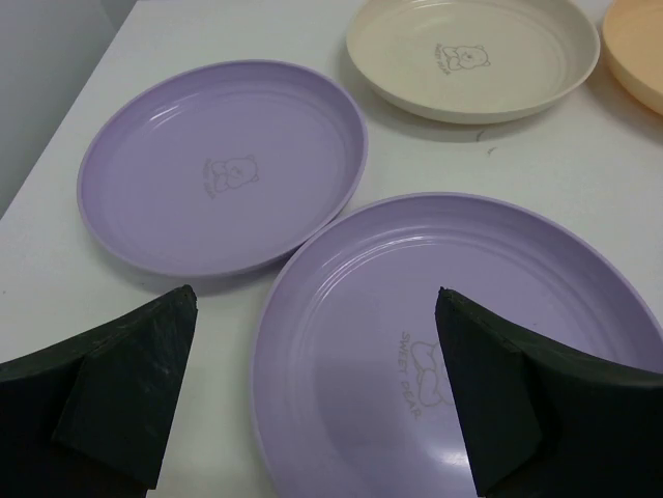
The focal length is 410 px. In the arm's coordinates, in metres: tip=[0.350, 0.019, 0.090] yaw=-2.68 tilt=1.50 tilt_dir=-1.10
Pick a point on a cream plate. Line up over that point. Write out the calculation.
Cream plate: at (471, 57)
Spot straight below the gripper: (333, 374)
Error right in the picture ≈ 0.120 m
Error up in the picture ≈ 0.260 m
Picture right, in the arm's axes = (cos(yaw), sin(yaw)) = (cos(-2.68), sin(-2.68)) = (-0.895, -0.445)
Picture up, in the arm's axes = (-sin(yaw), cos(yaw)) = (0.445, -0.895)
Move = error right · picture right + error up · picture up = 0.120 · (-0.895, -0.445) + 0.260 · (0.445, -0.895) = (0.008, -0.286) m
Target = tip + move = (0.350, 0.019) + (0.008, -0.286) = (0.358, -0.267) m
Distance to move = √(0.008² + (-0.286)²) = 0.286 m
Already lined up (within 0.02 m)? 0.286 ≥ 0.02, so no
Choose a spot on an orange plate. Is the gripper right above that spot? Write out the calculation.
Orange plate: at (637, 53)
Spot straight below the gripper: (333, 374)
Error right in the picture ≈ 0.254 m
Error up in the picture ≈ 0.251 m
Picture right, in the arm's axes = (cos(yaw), sin(yaw)) = (cos(-2.68), sin(-2.68)) = (-0.895, -0.445)
Picture up, in the arm's axes = (-sin(yaw), cos(yaw)) = (0.445, -0.895)
Move = error right · picture right + error up · picture up = 0.254 · (-0.895, -0.445) + 0.251 · (0.445, -0.895) = (-0.116, -0.338) m
Target = tip + move = (0.350, 0.019) + (-0.116, -0.338) = (0.234, -0.319) m
Distance to move = √((-0.116)² + (-0.338)²) = 0.357 m
Lined up (within 0.02 m)? 0.357 ≥ 0.02, so no
